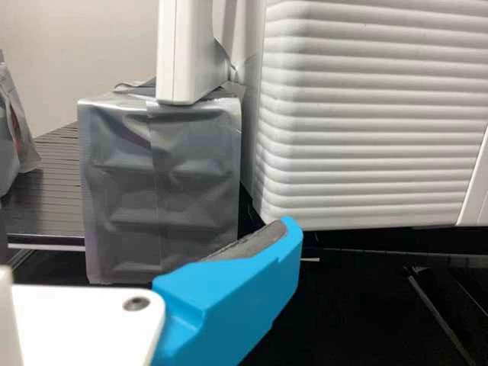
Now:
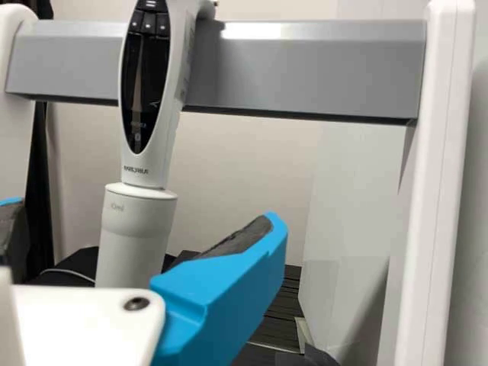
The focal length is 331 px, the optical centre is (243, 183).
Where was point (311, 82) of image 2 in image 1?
out of view
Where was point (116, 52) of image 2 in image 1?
out of view
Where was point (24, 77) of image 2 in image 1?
out of view
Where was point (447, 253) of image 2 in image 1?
out of view
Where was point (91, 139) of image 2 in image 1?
out of view
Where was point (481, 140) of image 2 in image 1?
out of view
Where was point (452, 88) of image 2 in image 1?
out of view
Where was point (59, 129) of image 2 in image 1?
out of view
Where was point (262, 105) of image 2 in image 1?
out of view
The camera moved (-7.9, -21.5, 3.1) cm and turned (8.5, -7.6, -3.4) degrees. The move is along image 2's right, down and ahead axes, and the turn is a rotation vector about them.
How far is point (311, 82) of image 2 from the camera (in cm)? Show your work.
Same point in image 1: out of view, so can't triangulate
Depth ≈ 17.7 cm
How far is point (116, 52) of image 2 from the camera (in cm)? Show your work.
Same point in image 1: out of view, so can't triangulate
Depth ≈ 20.2 cm
